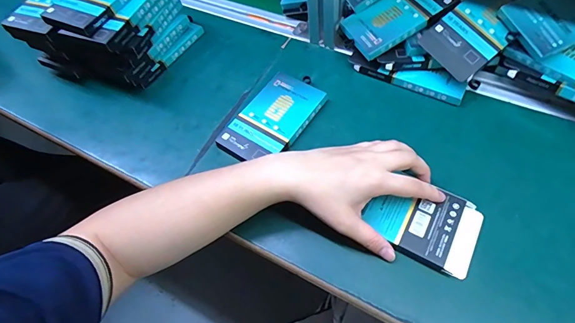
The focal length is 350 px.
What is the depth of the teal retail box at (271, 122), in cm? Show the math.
Endpoints: (308, 83), (236, 158)
Real span: about 13.3 cm
Apparent span = sqrt((308 - 236)^2 + (158 - 83)^2) = 104 px
Distance from the camera = focal length * real span / apparent span = 350 * 13.3 / 104 = 44.8 cm
